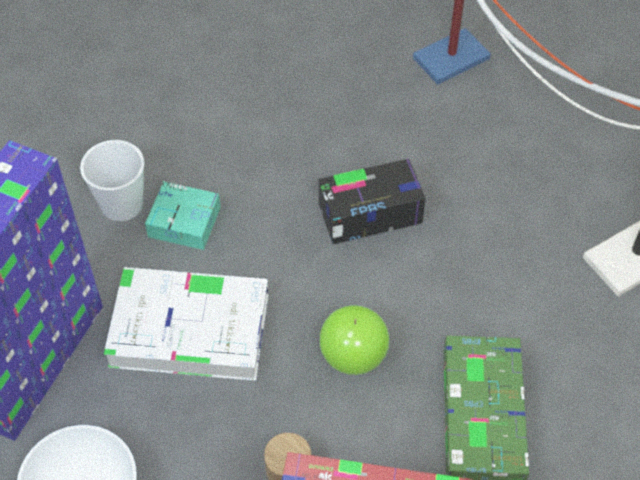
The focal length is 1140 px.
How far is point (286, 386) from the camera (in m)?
1.348
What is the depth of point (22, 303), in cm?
120.4
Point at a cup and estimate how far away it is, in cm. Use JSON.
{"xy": [113, 173], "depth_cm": 148.7}
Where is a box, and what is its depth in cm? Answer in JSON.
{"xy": [371, 201], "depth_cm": 142.9}
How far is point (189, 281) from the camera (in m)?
1.391
